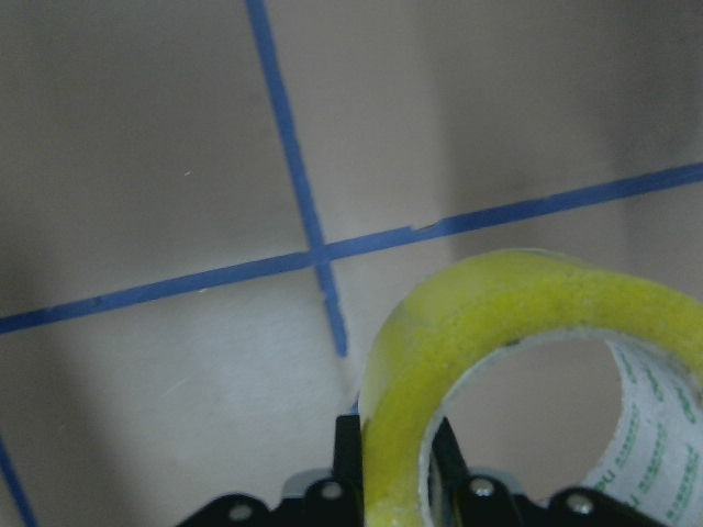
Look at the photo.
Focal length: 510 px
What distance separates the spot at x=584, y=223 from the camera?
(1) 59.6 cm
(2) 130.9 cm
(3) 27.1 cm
3
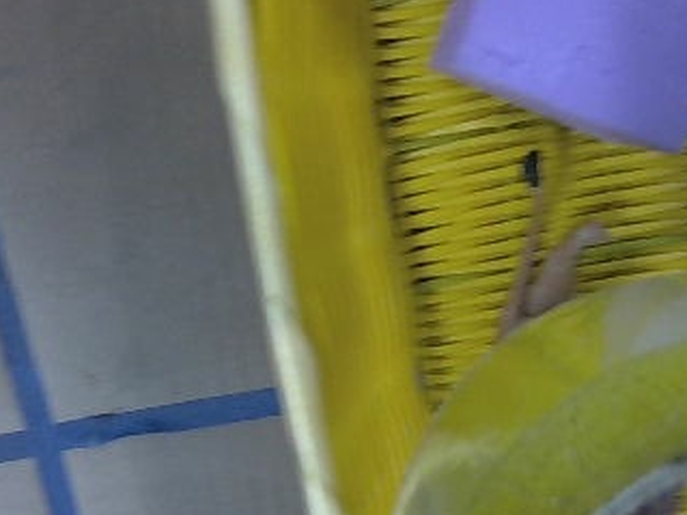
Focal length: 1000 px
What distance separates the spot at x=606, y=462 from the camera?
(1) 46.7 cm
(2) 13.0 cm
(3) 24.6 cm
2
